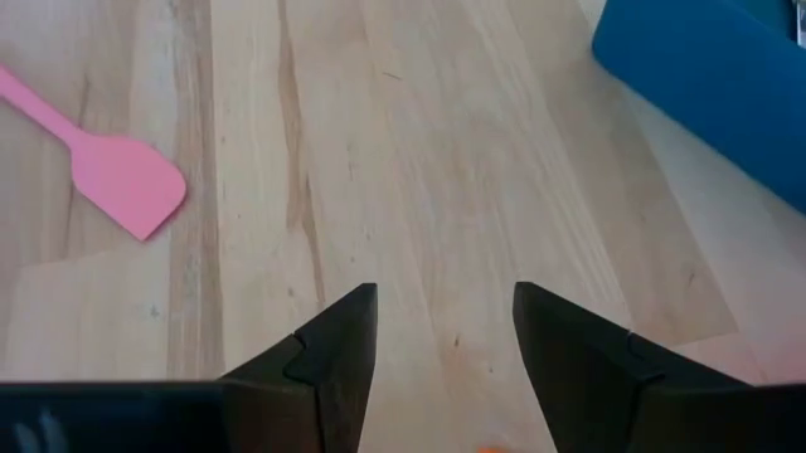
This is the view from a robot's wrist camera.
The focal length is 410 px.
Does the end effector have to travel left to line up with the pink spatula located at [115, 178]? Reply YES or NO.
Answer:
YES
What forward advance puts the fingertips level with the pink spatula located at [115, 178], in metres?
Answer:
0.109
wrist cam: the pink spatula located at [115, 178] above or below the jaws' center line, how far
Give it in metres.
Answer:
0.007 up
